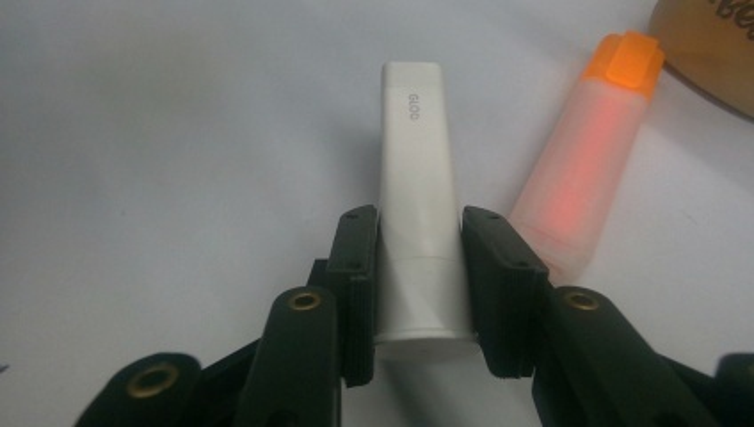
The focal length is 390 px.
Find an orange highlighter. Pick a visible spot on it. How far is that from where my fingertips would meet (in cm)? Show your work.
Where the fingertips would meet: at (407, 236), depth ≈ 11.2 cm
Orange highlighter: at (591, 141), depth ≈ 13.1 cm
Forward = object depth − fingertip depth = 13.1 − 11.2 = 1.9 cm
Right of the fingertips ≈ 6.4 cm
Down from the fingertips ≈ -3.1 cm
Distance = √(forward² + right² + down²) = √(1.9² + 6.4² + (-3.1)²) = 7.4 cm
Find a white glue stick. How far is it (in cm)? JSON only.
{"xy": [415, 194], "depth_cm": 8.9}
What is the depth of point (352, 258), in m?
0.073
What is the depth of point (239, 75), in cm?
16.6
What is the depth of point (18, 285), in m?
0.115
